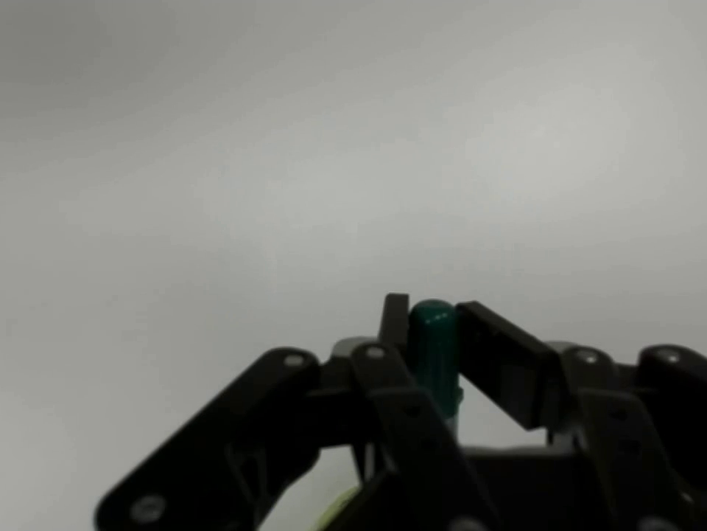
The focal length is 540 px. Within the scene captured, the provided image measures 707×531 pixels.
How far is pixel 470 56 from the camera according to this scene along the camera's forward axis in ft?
1.177

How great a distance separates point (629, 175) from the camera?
350 millimetres

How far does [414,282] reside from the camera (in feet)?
1.021

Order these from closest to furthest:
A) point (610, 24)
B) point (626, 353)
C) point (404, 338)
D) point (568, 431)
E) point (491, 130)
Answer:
1. point (568, 431)
2. point (404, 338)
3. point (626, 353)
4. point (491, 130)
5. point (610, 24)

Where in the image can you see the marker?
(435, 351)

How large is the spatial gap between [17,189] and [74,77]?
0.076 metres

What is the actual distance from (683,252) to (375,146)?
20.1 centimetres

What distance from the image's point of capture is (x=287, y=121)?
329mm

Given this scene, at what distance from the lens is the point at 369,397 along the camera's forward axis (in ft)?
0.339

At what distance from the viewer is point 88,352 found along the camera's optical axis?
0.278 meters

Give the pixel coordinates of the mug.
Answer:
[336,508]

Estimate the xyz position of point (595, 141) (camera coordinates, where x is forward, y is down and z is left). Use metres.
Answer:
(0.354, -0.080, -0.156)

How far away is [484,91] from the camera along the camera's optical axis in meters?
0.353

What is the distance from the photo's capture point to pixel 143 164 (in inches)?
12.18

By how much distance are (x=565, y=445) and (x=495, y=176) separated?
0.846 feet

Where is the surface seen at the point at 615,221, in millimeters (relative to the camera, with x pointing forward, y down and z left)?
(340, -27, -162)

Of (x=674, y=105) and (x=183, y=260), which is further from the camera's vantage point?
(x=674, y=105)

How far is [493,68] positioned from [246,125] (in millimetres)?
166

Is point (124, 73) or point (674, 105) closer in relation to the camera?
point (124, 73)
